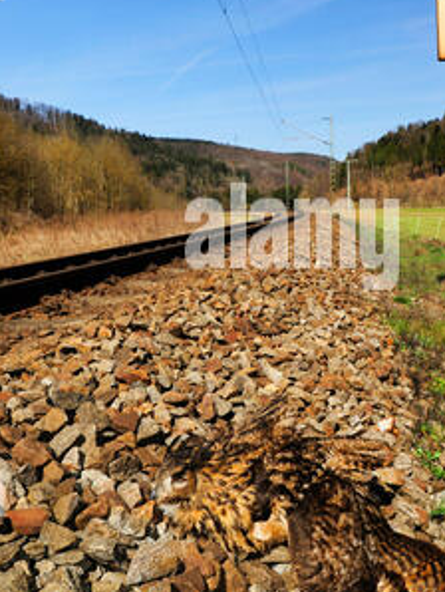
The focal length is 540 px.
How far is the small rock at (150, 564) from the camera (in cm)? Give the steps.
Endpoints: (130, 562), (180, 562)
Actual span ≈ 21.4 cm
Span in pixels = 180 − 130 = 50 px
Depth = focal length × actual span / span in pixels = 540 × 21.4 / 50 = 231.1 cm
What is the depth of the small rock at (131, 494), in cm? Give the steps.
Endpoints: (123, 481), (139, 504)
Actual span ≈ 13.8 cm
Span in pixels = √((139 − 123)² + (504 − 481)²) = 28 px
Depth = focal length × actual span / span in pixels = 540 × 13.8 / 28 = 266.1 cm
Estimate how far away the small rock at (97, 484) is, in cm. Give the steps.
Endpoints: (81, 474), (114, 491)
Actual span ≈ 19.1 cm
Span in pixels = √((114 − 81)² + (491 − 474)²) = 37 px
Depth = focal length × actual span / span in pixels = 540 × 19.1 / 37 = 278.8 cm
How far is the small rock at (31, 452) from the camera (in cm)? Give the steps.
Endpoints: (11, 452), (50, 452)
Actual span ≈ 20.4 cm
Span in pixels = 50 − 11 = 39 px
Depth = focal length × actual span / span in pixels = 540 × 20.4 / 39 = 282.5 cm
